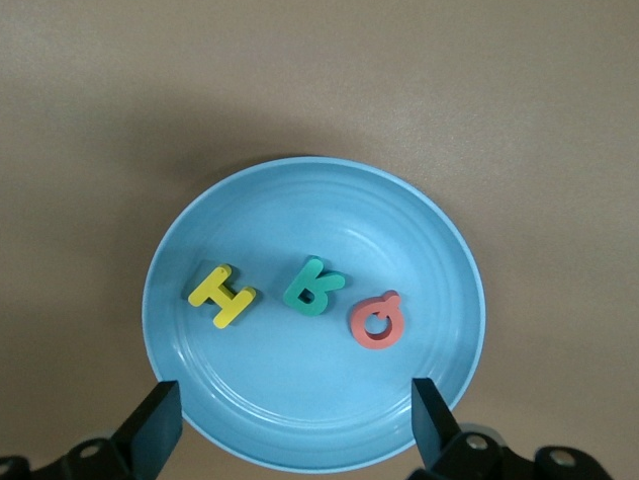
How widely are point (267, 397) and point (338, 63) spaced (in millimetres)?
210

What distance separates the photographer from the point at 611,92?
8.53 inches

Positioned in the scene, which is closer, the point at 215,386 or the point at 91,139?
the point at 91,139

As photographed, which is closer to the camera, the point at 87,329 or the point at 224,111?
the point at 224,111

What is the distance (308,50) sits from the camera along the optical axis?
0.21m

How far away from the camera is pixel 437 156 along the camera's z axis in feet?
0.74

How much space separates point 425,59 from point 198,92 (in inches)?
5.00

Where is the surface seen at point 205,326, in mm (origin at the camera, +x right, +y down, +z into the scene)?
(-71, 54, 246)

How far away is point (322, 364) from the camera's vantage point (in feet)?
0.83

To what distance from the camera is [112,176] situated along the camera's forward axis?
9.04 inches

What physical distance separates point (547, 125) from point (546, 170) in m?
0.03

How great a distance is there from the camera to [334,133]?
223 millimetres

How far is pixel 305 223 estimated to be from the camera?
23.1cm

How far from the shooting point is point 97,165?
228 mm

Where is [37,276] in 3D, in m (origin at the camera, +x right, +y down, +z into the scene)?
(-0.176, 0.023, 0.244)

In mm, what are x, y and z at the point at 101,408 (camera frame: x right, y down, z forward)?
(-149, 115, 266)

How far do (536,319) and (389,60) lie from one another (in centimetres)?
18.3

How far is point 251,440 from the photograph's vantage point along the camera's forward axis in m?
0.25

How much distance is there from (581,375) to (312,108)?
0.24 meters

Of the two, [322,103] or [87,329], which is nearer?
[322,103]

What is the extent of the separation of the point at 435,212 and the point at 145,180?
16.7cm
